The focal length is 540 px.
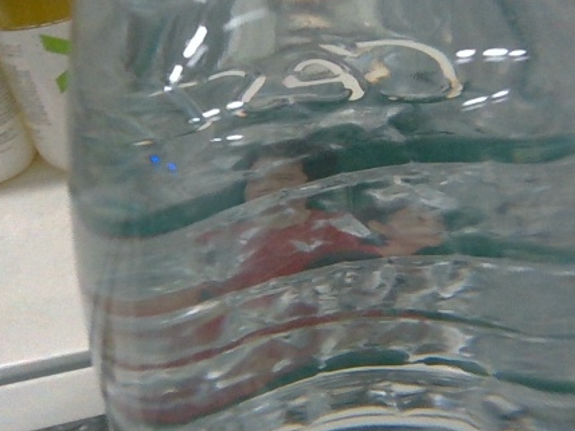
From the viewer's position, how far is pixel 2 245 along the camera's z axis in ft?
1.042

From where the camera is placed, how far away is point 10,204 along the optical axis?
13.64 inches

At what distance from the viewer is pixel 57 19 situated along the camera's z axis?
0.940 ft

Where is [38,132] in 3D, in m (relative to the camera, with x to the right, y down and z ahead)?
(-0.153, -0.052, 0.331)

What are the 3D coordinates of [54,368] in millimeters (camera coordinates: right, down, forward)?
(-107, 70, 251)

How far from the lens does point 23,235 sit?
1.058 feet

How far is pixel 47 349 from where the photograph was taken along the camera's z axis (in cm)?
25.5

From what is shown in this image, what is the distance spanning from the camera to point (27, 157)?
0.350 meters

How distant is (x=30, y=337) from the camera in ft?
0.860

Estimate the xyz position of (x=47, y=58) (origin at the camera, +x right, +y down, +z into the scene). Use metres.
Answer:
(-0.132, -0.087, 0.293)

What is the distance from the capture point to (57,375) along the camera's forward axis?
25.1 cm

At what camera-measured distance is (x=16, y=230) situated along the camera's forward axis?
32.7cm
